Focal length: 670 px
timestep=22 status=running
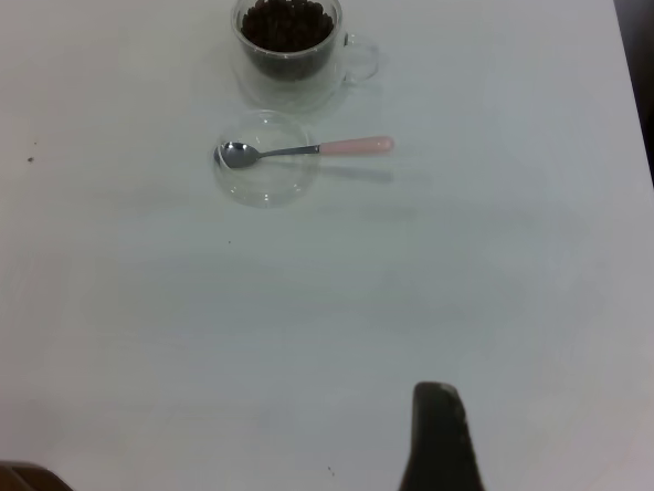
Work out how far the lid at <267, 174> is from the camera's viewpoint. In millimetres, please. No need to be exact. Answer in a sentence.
Along the camera's viewing axis, the lid at <267, 174> is 549 mm out.
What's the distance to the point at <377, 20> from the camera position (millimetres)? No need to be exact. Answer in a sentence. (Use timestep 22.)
The distance from the camera to the point at <377, 20> is 629 mm.
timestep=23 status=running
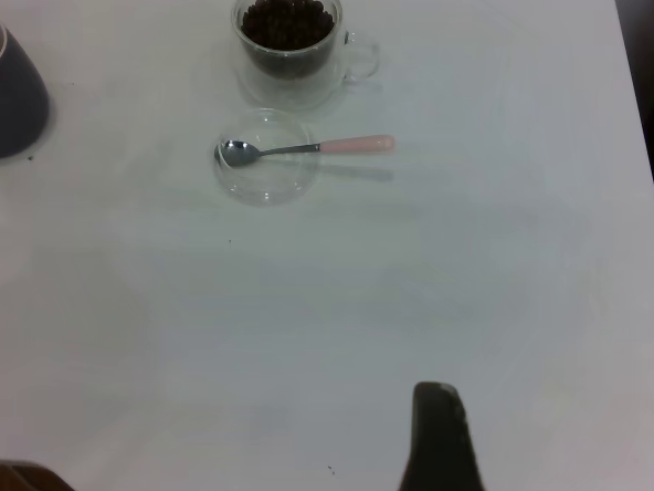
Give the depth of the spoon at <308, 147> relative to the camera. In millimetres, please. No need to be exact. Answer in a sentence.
The spoon at <308, 147> lies at roughly 558 mm from the camera.
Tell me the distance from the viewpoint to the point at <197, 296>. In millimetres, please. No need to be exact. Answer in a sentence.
The distance from the camera to the point at <197, 296> comes out to 497 mm.
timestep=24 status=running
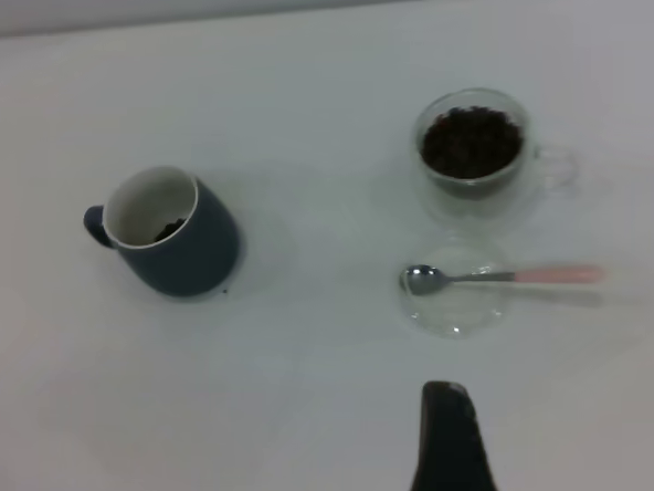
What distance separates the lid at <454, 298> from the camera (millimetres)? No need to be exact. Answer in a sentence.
From the lens, the lid at <454, 298> is about 517 mm away.
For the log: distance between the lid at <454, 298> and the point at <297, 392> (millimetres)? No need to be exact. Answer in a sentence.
Measured in 3D, the distance from the lid at <454, 298> to the point at <297, 392> is 140 mm.
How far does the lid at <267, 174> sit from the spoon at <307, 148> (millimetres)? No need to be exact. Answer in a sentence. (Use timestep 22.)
The distance from the spoon at <307, 148> to the lid at <267, 174> is 40 mm.
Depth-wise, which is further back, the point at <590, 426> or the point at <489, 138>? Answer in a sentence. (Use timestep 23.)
Seen from the camera, of the point at <590, 426> and the point at <489, 138> the further one is the point at <489, 138>.
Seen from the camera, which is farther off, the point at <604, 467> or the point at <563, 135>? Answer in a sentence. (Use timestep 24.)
Of the point at <604, 467> and the point at <563, 135>, the one farther from the camera is the point at <563, 135>.
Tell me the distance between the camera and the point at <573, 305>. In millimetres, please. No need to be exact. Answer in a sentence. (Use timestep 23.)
The depth at the point at <573, 305> is 500 mm.
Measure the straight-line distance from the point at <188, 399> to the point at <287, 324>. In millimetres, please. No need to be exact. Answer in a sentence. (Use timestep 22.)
The 3D distance between the point at <188, 399> and the point at <287, 324> comes to 86 mm.
